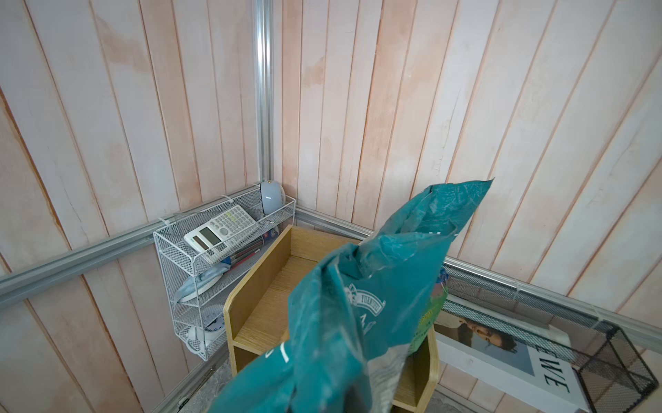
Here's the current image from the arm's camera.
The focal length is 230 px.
**Question:** If I'm looking through this camera, how far away is the point at (170, 37)? Use cm.
**Answer:** 43.3 cm

**Question:** how far away is the point at (308, 216) from the camera in this shot
Use cm.
**Answer:** 71.6 cm

**Question:** Guess how far the point at (263, 19) is from the lens. Use cm.
**Answer:** 56.7 cm

**Question:** Is the point at (114, 210) further away from the camera than the point at (299, 345)? Reply YES or NO.
**Answer:** YES

**Question:** Estimate the real-world distance between the point at (170, 37) and the point at (112, 38). Use cm.
**Answer:** 9.5 cm

**Question:** What's the distance between the point at (308, 216) and the point at (261, 63)? Use cm.
**Answer:** 40.9 cm

